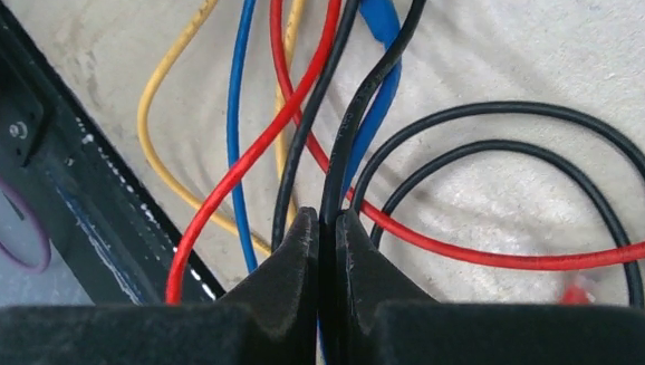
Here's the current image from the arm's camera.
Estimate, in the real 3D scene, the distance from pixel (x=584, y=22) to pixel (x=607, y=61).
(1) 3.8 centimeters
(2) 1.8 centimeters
(2)
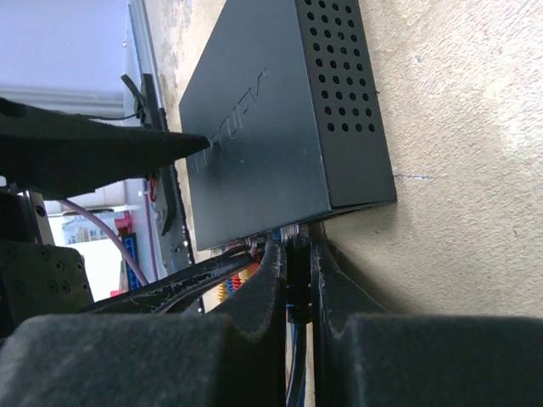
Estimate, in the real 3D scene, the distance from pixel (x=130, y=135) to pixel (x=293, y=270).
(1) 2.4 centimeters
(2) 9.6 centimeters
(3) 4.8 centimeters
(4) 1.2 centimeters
(2)
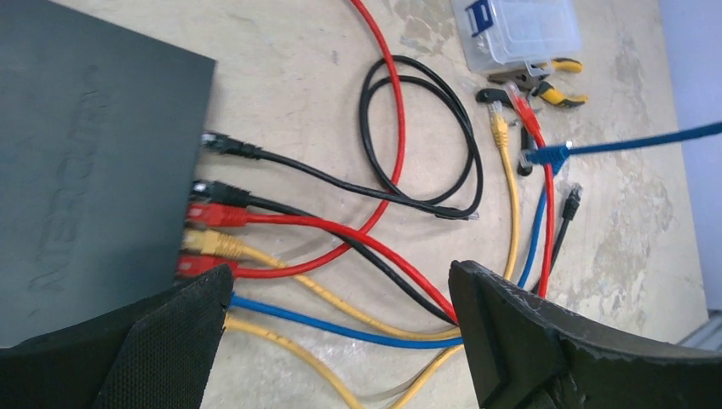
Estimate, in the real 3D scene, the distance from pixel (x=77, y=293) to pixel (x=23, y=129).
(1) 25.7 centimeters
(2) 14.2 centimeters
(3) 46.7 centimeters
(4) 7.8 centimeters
(4)
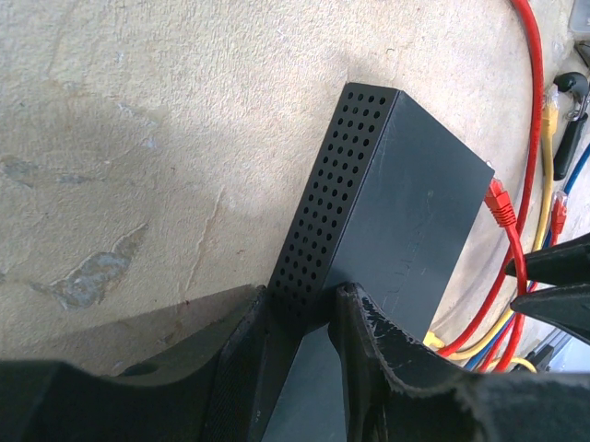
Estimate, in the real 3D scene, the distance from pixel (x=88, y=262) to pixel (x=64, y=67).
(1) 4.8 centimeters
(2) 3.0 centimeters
(1)
